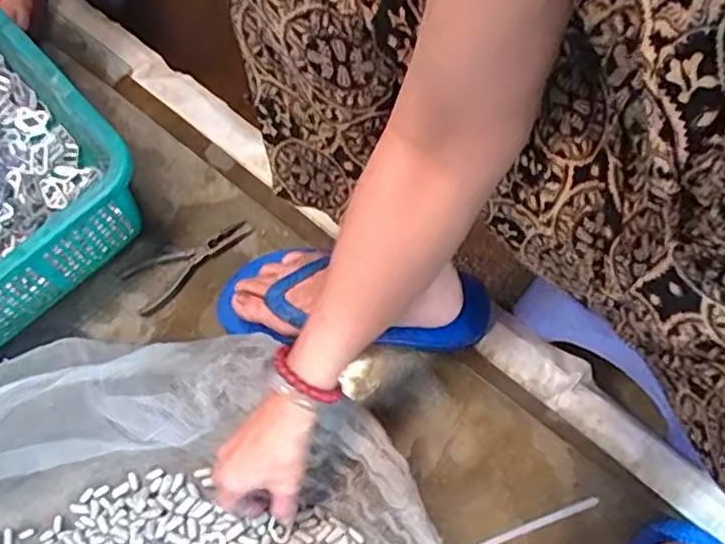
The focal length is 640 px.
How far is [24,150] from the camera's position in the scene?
0.720 metres

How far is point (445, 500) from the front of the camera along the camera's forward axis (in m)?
0.569

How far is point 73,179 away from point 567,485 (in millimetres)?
604

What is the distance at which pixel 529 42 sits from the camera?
332mm

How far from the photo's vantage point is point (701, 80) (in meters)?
0.247

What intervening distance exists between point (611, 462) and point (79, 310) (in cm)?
54.4

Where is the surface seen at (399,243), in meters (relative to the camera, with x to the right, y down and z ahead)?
(0.022, -0.016, 0.416)

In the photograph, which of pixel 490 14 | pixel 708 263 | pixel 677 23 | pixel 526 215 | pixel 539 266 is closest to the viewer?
pixel 677 23

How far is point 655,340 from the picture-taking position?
1.463 feet

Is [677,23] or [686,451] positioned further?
[686,451]

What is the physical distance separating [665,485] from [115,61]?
30.11 inches

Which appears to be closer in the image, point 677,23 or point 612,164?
point 677,23

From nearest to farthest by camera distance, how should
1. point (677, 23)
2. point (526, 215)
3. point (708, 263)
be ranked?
point (677, 23) → point (708, 263) → point (526, 215)

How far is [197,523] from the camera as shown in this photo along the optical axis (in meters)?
0.539

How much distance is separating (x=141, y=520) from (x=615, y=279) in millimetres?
436

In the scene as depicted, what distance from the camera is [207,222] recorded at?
2.279 feet

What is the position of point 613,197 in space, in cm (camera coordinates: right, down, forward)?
(15.2, -4.3, 42.8)

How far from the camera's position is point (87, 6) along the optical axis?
87.3cm

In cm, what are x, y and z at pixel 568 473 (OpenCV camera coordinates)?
(17.9, 17.9, 57.2)

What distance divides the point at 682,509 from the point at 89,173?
2.240 feet

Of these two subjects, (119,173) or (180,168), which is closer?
(119,173)

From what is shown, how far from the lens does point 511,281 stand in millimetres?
793

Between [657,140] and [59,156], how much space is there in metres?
0.653
